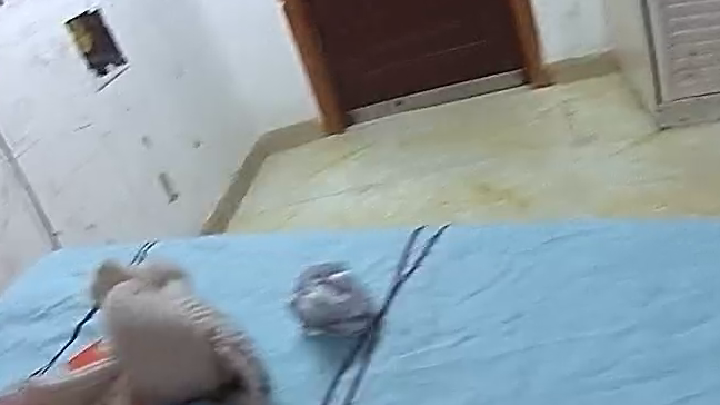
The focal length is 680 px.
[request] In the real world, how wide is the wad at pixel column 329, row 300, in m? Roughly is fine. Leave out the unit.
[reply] 0.03
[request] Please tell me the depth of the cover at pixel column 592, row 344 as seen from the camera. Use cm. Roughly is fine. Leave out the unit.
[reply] 25
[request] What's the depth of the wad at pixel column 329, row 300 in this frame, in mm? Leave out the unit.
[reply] 286
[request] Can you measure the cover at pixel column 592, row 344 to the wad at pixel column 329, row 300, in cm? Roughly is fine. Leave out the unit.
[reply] 11
